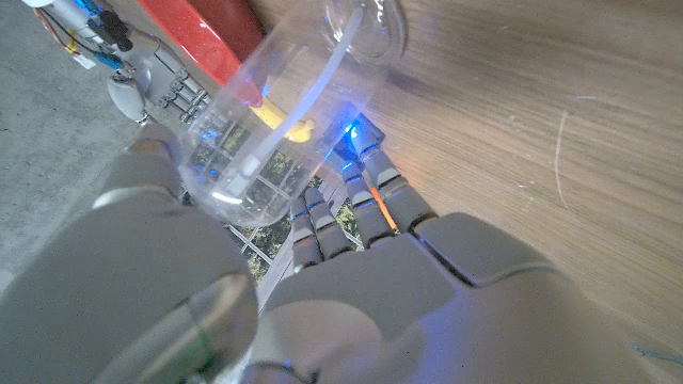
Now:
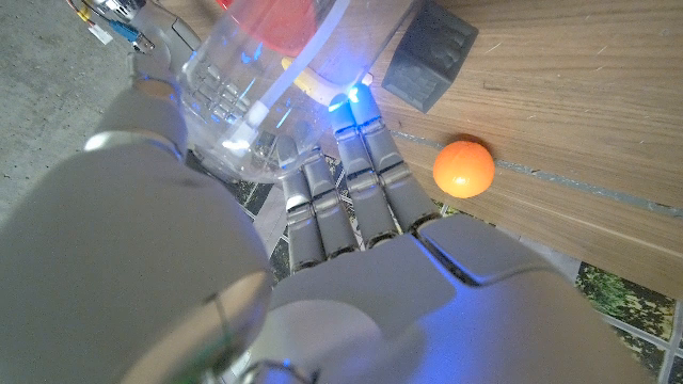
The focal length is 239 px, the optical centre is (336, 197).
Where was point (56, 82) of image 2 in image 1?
out of view
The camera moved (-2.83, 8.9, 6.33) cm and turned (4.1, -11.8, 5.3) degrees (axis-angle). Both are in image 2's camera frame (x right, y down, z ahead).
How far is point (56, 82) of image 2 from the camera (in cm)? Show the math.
Match in image 1: out of view, so can't triangulate
Estimated depth: about 63.3 cm
